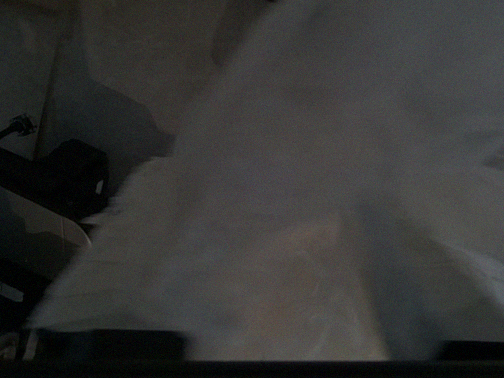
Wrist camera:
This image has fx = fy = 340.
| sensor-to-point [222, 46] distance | 53.3 centimeters |
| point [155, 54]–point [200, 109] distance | 11.4 centimeters |
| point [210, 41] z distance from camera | 53.3 centimeters |
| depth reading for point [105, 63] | 55.8 centimeters |
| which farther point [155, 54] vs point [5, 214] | point [155, 54] |
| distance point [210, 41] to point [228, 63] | 4.4 centimeters |
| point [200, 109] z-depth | 56.3 centimeters |
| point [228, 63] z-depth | 54.1 centimeters |
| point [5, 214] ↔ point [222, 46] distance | 38.6 centimeters |
